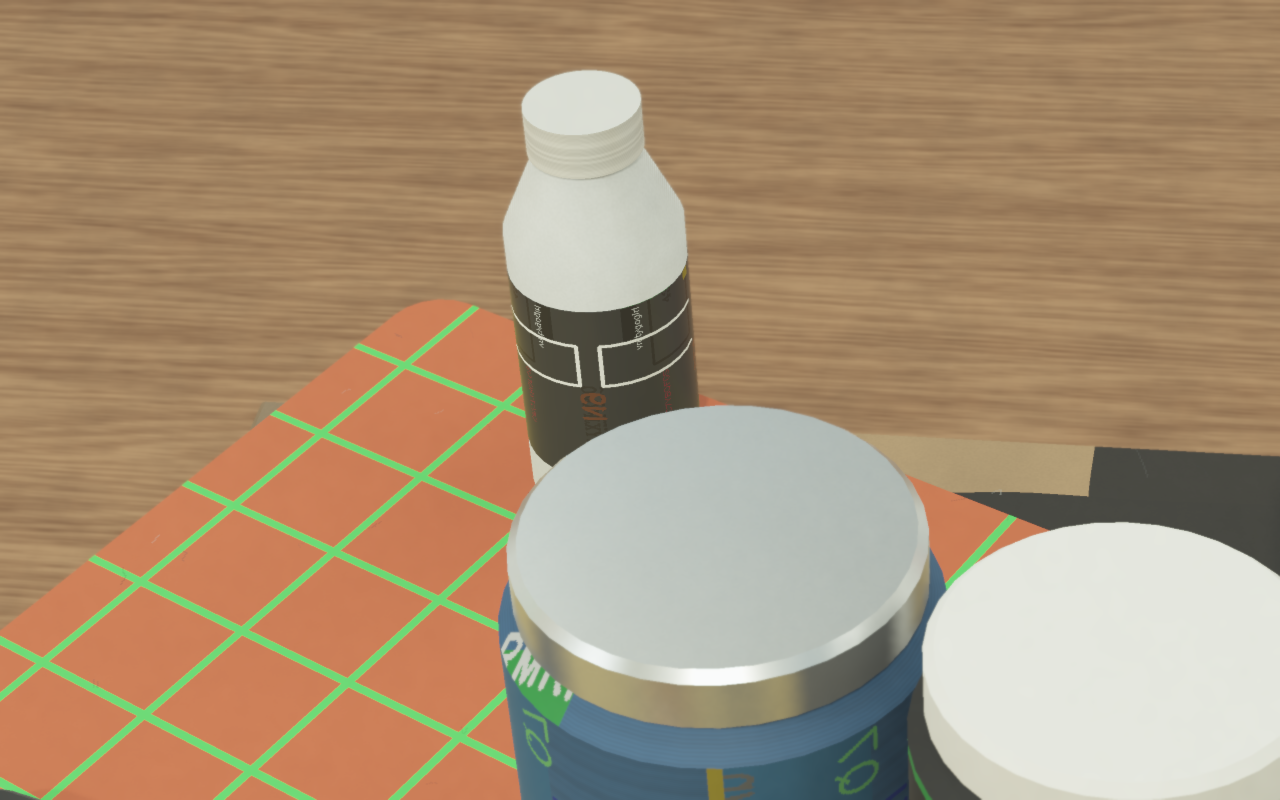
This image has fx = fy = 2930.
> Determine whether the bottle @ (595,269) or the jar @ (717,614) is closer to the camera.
The jar
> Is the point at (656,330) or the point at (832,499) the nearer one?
The point at (832,499)
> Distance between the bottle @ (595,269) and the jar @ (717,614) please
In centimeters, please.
20.5 cm
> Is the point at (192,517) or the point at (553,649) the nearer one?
The point at (553,649)
